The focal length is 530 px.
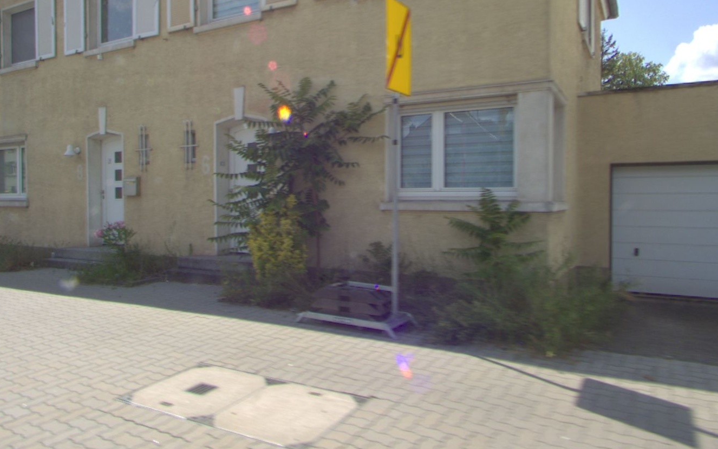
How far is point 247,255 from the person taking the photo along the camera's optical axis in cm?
756

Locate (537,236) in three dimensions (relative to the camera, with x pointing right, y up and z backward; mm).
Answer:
(2140, -135, -6488)

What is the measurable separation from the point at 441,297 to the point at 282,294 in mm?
1943

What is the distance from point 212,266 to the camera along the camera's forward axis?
27.6ft

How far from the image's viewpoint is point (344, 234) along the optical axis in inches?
309

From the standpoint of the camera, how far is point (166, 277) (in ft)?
27.9

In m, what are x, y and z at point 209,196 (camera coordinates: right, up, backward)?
(-2.58, 0.47, -9.04)

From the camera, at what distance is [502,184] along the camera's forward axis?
7.04 metres

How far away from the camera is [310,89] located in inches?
299

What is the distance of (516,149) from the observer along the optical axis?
682 centimetres

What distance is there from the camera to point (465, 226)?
6.82 m

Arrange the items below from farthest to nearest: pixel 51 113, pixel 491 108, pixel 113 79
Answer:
pixel 51 113 → pixel 113 79 → pixel 491 108

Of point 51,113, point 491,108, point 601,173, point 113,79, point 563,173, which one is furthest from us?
point 51,113

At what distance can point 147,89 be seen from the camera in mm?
9641

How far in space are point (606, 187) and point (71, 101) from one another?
10333 millimetres

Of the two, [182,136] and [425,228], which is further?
[182,136]

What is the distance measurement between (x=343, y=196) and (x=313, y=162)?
0.69 metres

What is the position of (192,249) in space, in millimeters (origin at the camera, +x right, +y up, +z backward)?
(-2923, -417, -9221)

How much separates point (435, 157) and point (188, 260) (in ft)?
14.3

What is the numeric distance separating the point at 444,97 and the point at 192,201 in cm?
480

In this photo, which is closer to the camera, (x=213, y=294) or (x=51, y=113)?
(x=213, y=294)

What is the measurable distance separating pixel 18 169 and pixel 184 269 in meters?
6.45
